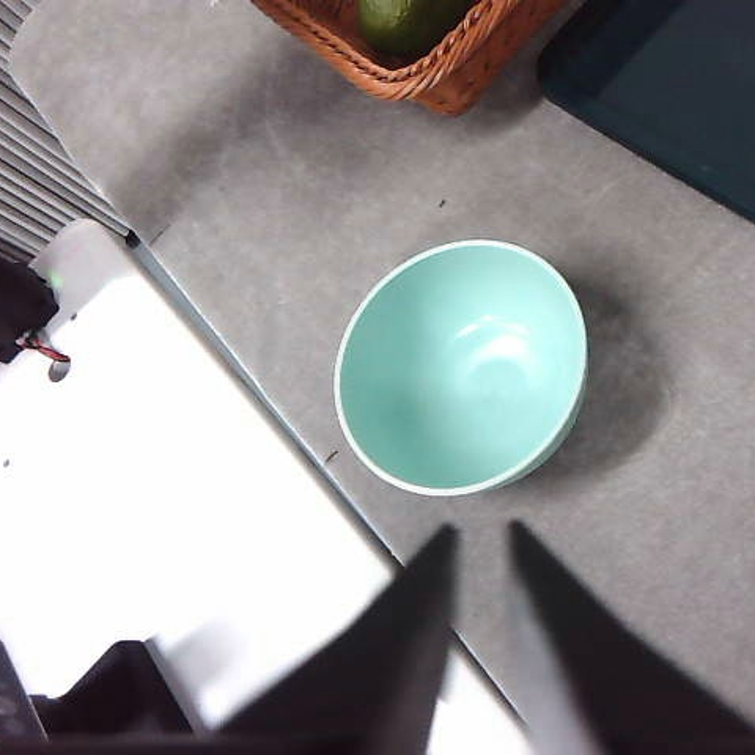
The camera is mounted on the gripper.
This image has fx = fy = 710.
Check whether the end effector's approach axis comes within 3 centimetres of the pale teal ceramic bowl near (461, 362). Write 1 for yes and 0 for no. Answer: 0
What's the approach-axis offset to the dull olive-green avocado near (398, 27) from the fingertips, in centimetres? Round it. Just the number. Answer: 38
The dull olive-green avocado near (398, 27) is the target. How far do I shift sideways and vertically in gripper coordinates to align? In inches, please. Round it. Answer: 2 left, 4 up
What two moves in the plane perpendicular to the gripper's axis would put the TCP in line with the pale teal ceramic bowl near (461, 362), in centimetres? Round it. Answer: 1 left, 6 down
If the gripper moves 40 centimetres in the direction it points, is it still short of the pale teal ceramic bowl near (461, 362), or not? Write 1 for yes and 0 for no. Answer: 0
